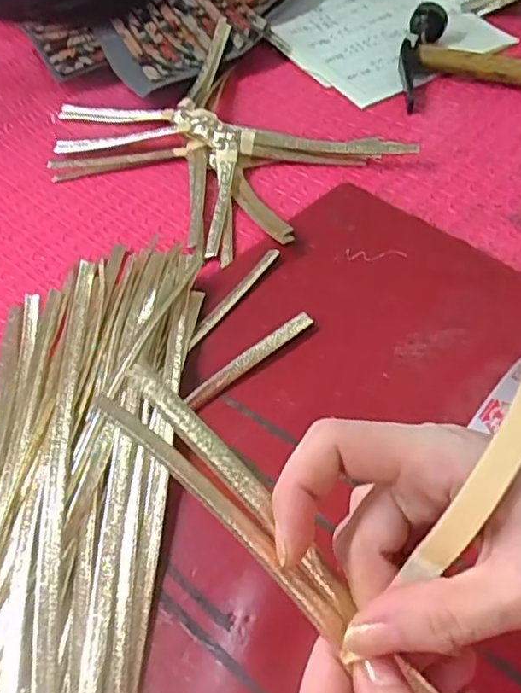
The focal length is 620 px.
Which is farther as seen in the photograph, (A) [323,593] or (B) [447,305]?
(B) [447,305]

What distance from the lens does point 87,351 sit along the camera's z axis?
35.2 cm

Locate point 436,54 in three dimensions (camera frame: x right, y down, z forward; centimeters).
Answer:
(15.9, -26.5, 56.6)

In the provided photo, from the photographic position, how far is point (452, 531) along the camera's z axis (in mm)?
181

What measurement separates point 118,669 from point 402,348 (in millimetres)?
221

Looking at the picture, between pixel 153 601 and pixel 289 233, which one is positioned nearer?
pixel 153 601

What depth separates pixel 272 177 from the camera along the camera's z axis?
501 millimetres

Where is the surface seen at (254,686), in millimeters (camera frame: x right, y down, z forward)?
(-3, 140, 256)

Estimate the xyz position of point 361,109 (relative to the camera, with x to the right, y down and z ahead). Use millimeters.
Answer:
(91, -214, 563)

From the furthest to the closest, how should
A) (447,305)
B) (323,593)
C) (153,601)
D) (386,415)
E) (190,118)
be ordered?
1. (190,118)
2. (447,305)
3. (386,415)
4. (153,601)
5. (323,593)

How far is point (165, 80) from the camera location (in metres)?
0.57

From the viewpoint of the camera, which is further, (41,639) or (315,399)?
(315,399)

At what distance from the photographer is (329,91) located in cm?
57.9

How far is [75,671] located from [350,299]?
0.817ft

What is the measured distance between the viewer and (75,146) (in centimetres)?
53.2

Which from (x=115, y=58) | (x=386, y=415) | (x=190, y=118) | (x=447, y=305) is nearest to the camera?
(x=386, y=415)

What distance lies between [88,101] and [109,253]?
0.720 ft

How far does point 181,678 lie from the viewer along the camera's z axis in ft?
0.86

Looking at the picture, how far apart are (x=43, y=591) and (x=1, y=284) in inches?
10.04

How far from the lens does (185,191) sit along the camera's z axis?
1.623 feet

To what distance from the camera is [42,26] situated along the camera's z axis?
597 millimetres

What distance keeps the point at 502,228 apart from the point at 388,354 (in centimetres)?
16.0

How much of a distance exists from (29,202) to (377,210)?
279mm
